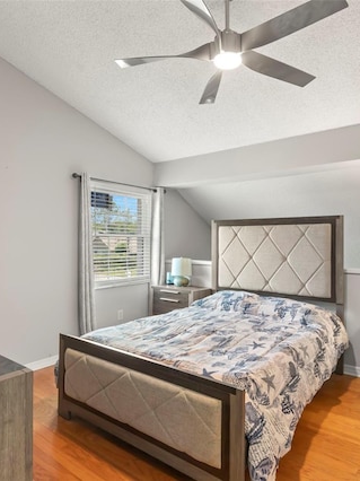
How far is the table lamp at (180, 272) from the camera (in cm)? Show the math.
Opposite edges: (180, 257), (180, 286)
Real size ≈ 40.1 cm
Size in the image = 286 - 257 = 29 px
Focal length ≈ 340 px
Distance = focal length * real size / size in the image = 340 * 40.1 / 29 = 470.1 cm
